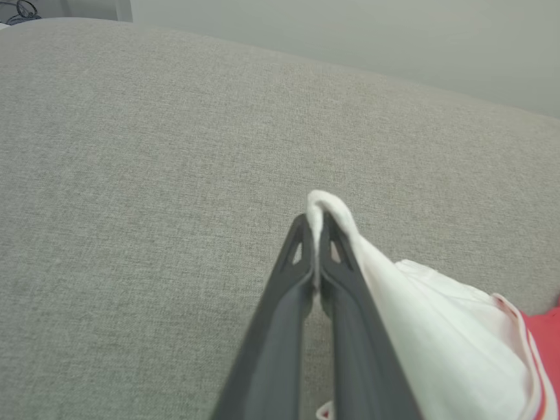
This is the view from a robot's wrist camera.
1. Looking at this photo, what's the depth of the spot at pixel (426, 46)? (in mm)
Seen from the camera, the spot at pixel (426, 46) lies at a depth of 566 millimeters.
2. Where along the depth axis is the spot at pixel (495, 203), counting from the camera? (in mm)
The spot at pixel (495, 203) is at a depth of 244 millimeters.
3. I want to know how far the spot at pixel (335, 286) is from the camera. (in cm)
In this image, the depth of the spot at pixel (335, 286) is roughly 7.6 centimeters.
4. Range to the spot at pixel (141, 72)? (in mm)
Along the camera's viewing axis, the spot at pixel (141, 72) is 287 millimeters out.
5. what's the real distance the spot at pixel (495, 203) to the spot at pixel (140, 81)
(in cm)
The straight-line distance between the spot at pixel (495, 203) and the spot at pixel (140, 81) is 31.6 centimeters.
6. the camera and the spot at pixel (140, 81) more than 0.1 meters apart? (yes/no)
Yes
